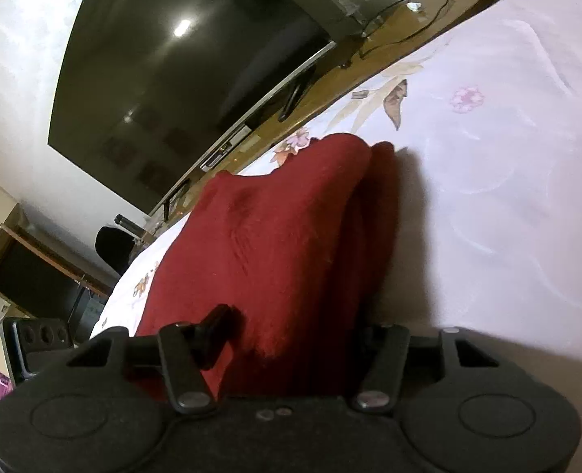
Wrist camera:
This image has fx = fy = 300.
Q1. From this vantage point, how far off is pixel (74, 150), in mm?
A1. approximately 1067 millimetres

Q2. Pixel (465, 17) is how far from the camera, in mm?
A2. approximately 397 millimetres

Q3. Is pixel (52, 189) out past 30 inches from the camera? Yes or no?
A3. yes

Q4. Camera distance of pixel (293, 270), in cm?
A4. approximately 10.9 centimetres

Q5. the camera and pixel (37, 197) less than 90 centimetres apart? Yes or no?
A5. no

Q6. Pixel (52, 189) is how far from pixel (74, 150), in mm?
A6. approximately 1183 millimetres

